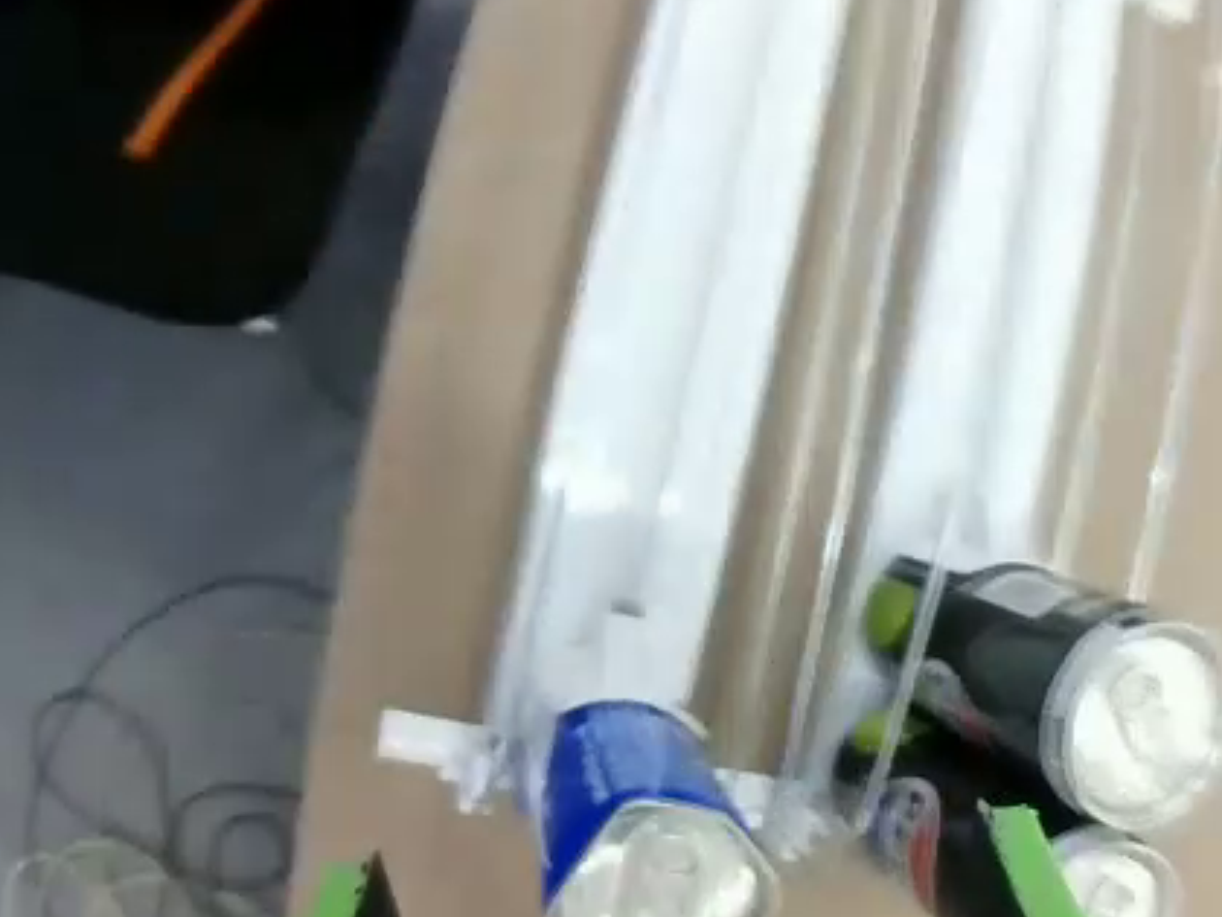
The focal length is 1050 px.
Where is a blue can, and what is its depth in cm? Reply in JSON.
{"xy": [656, 874], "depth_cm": 22.8}
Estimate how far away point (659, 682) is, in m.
0.36
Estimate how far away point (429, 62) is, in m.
1.20
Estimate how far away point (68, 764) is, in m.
1.21
